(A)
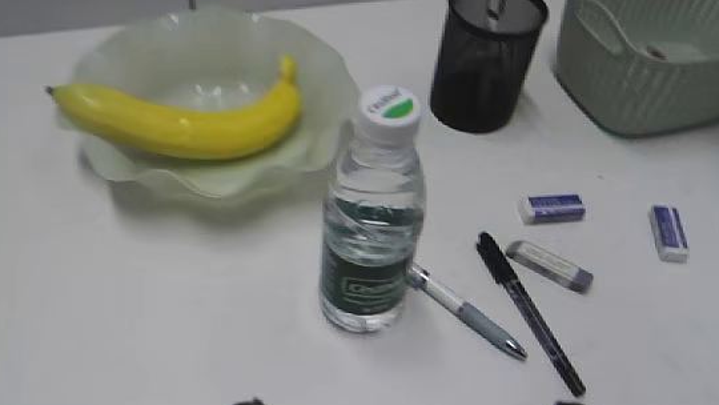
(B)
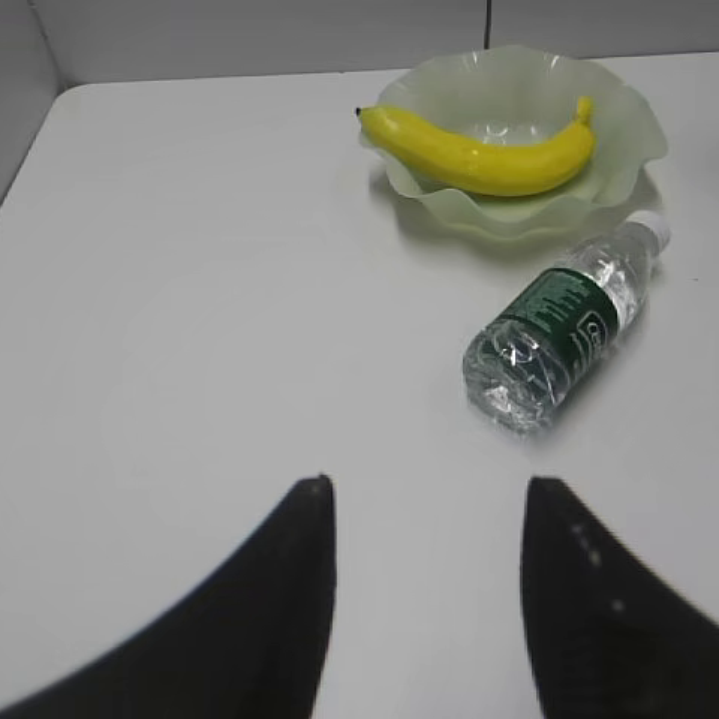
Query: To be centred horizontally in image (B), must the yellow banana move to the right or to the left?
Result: left
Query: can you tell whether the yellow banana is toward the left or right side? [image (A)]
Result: left
